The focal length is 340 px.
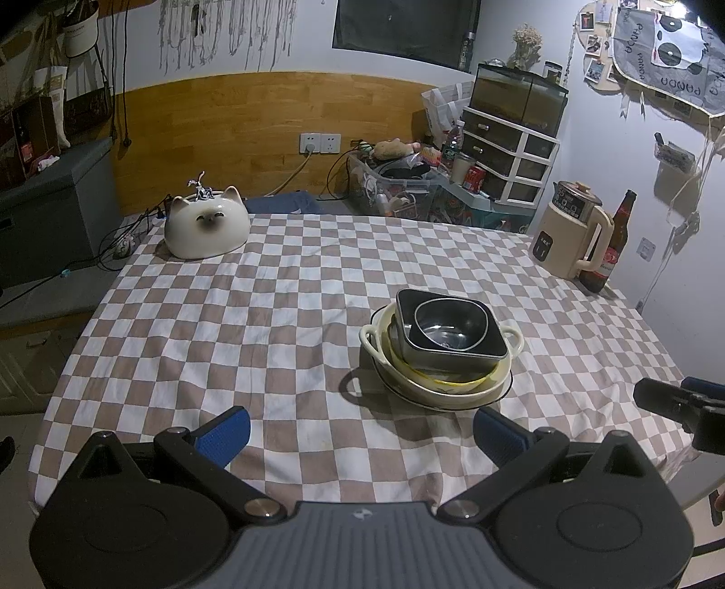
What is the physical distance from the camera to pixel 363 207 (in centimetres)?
126.4

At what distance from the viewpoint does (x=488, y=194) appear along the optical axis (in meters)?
1.052

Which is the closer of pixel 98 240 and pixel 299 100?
pixel 98 240

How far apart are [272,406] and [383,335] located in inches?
6.33

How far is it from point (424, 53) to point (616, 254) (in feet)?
3.833

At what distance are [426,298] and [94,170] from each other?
3.844 ft

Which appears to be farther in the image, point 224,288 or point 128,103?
point 128,103

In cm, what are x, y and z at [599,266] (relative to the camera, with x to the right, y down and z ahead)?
(54.8, -14.9, 62.9)

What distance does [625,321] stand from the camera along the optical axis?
0.632 metres

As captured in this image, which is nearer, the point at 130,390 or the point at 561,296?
the point at 130,390

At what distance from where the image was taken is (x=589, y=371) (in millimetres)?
494

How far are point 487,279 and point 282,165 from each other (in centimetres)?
101.0

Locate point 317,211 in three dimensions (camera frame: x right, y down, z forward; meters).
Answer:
(-0.154, -0.421, 1.135)

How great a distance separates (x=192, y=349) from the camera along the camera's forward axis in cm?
43.0

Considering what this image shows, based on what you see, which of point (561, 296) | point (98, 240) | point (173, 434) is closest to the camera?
point (173, 434)

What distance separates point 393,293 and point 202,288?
0.329m

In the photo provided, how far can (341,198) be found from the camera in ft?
4.497

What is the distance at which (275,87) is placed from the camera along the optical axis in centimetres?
101.0

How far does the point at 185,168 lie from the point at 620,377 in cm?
151.7

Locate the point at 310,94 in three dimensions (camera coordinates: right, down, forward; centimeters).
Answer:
(-19.9, -92.0, 107.3)

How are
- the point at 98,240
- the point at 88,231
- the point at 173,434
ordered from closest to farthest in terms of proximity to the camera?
the point at 173,434 < the point at 88,231 < the point at 98,240

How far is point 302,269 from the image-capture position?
1.965 feet

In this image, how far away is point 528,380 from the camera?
1.526 ft
